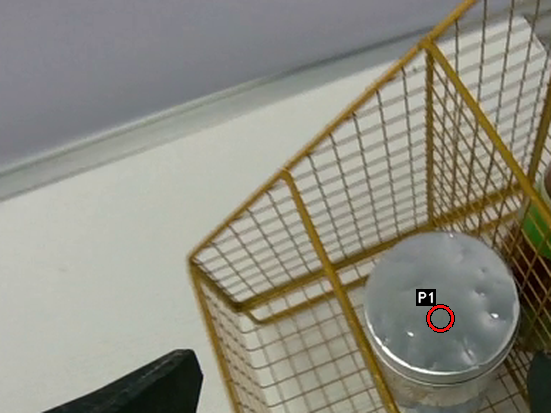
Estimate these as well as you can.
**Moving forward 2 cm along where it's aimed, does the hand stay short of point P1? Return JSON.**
{"value": true}

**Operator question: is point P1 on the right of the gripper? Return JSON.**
{"value": true}

